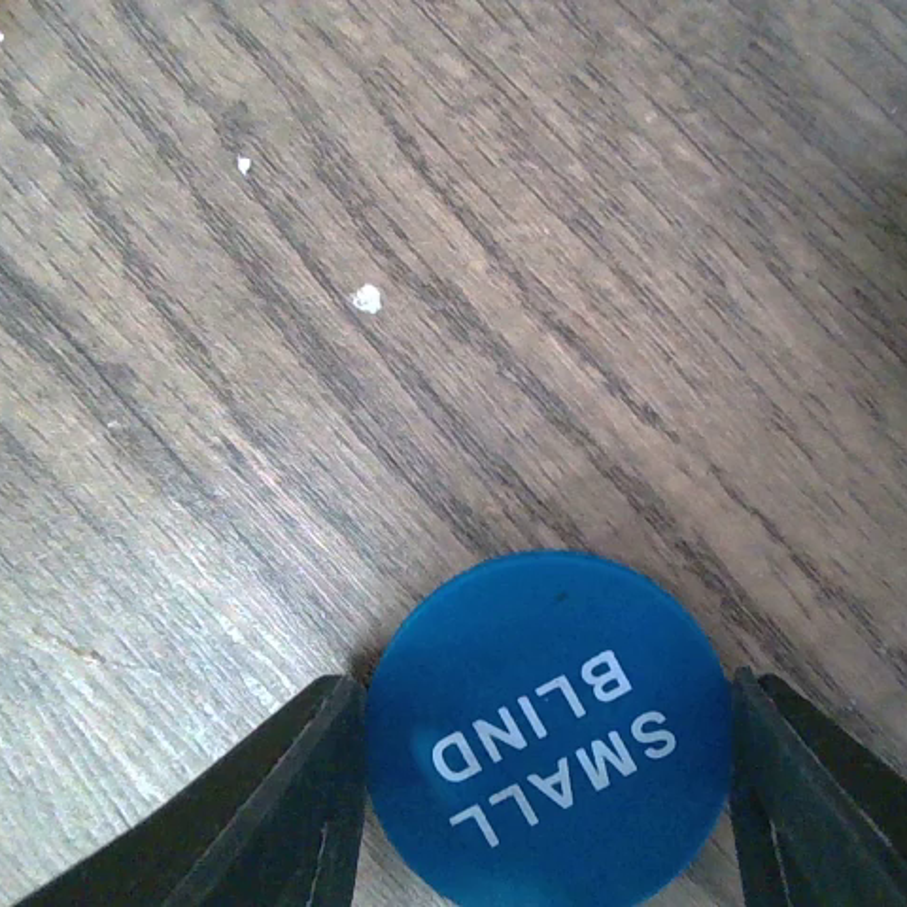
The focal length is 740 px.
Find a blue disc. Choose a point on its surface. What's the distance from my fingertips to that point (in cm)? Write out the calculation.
Where the fingertips would meet: pixel (547, 719), depth ≈ 9.5 cm
Blue disc: pixel (548, 707), depth ≈ 9.0 cm
Forward = object depth - fingertip depth = 9.0 - 9.5 = -0.5 cm
Right of the fingertips ≈ 0.0 cm
Down from the fingertips ≈ -0.3 cm
Straight-line distance = √(forward² + right² + down²) = √((-0.5)² + 0.0² + (-0.3)²) = 0.6 cm
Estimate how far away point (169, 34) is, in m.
0.10
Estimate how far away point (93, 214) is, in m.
0.10
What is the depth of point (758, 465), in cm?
9.8
